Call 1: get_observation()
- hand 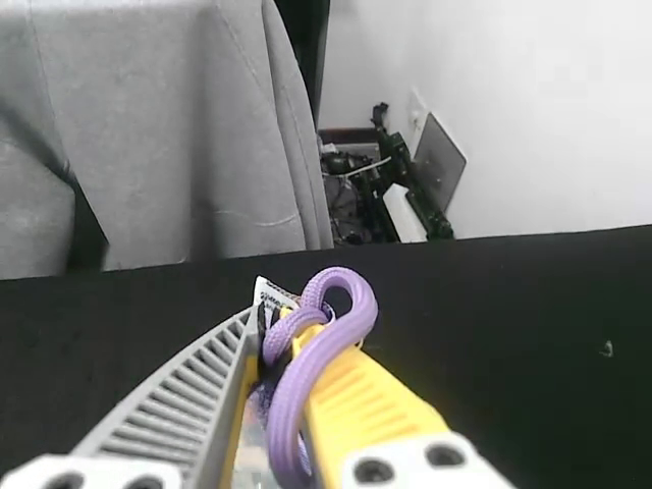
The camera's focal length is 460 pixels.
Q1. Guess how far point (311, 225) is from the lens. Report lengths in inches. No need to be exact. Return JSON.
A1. {"answer_in": 27}

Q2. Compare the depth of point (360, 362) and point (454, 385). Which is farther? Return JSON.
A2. {"answer": "point (454, 385)"}

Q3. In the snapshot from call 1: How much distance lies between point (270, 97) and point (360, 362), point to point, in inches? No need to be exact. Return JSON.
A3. {"answer_in": 20}

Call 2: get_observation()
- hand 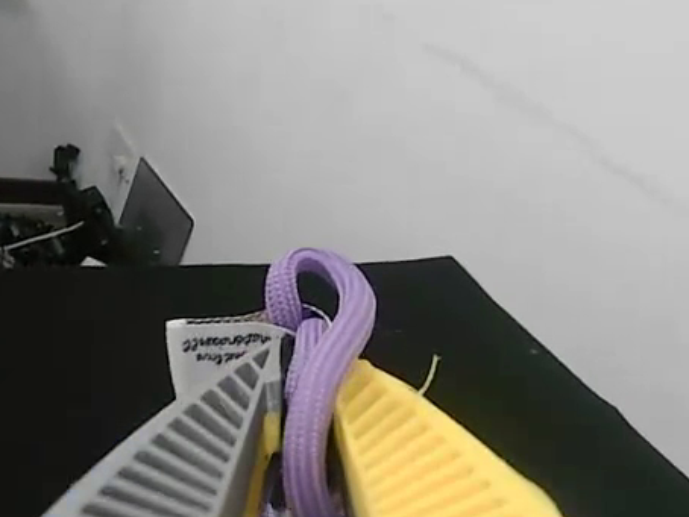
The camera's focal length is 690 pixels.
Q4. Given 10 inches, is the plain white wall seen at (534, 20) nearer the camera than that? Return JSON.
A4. {"answer": false}

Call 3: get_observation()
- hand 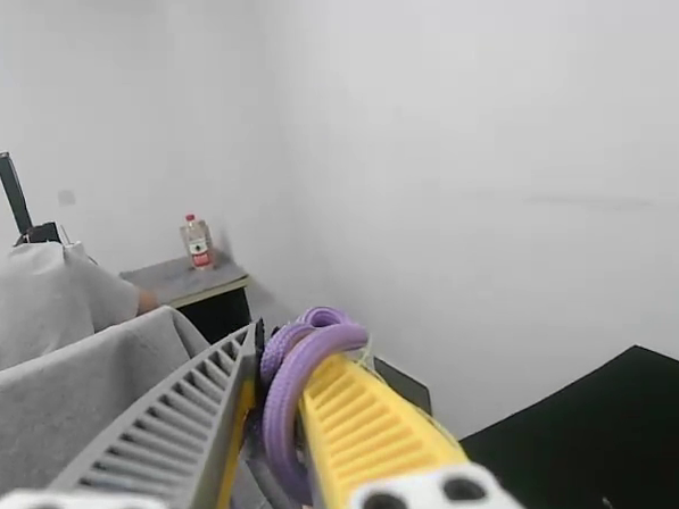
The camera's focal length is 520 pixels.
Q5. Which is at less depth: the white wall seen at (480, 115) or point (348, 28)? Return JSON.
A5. {"answer": "white wall seen at (480, 115)"}

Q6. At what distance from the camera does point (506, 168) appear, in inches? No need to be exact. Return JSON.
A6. {"answer_in": 39}

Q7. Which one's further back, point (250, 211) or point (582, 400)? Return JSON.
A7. {"answer": "point (250, 211)"}

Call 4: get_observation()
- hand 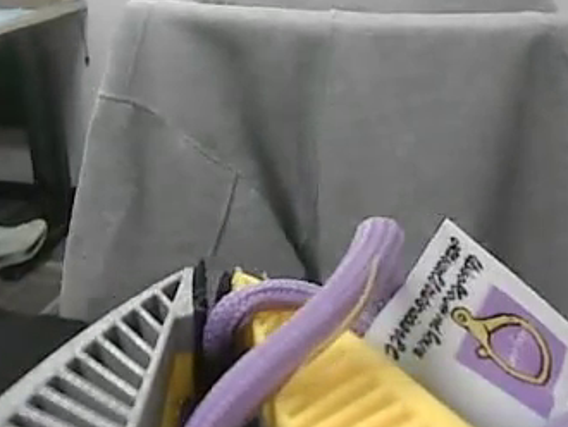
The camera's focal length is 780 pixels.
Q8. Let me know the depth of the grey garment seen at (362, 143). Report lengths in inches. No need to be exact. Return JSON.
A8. {"answer_in": 27}

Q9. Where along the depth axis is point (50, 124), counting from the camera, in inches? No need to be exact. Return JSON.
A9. {"answer_in": 102}

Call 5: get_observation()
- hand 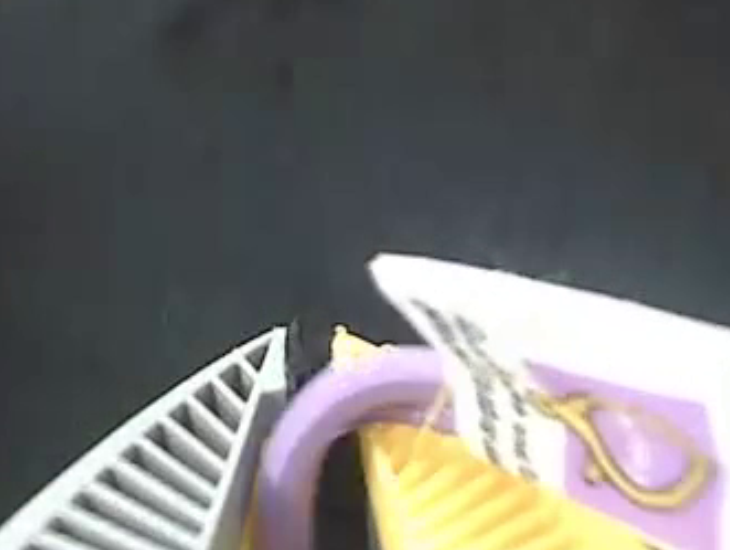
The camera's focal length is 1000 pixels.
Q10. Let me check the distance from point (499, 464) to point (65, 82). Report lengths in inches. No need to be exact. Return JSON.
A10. {"answer_in": 16}

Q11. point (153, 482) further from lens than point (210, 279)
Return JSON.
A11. {"answer": false}

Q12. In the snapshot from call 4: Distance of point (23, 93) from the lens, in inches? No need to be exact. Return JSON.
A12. {"answer_in": 100}

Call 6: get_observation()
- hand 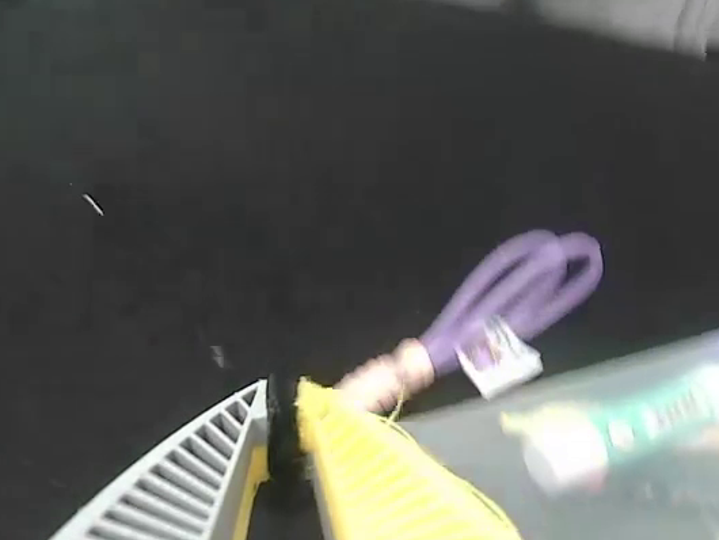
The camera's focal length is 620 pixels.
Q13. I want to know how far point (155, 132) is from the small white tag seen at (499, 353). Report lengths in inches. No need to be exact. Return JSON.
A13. {"answer_in": 8}

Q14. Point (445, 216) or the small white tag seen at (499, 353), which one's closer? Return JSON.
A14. {"answer": "small white tag seen at (499, 353)"}

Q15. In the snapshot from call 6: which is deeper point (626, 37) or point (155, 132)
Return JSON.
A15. {"answer": "point (626, 37)"}

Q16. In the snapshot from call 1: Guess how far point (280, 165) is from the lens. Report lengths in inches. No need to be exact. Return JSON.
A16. {"answer_in": 24}

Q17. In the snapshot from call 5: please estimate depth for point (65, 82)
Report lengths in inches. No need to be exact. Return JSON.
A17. {"answer_in": 18}

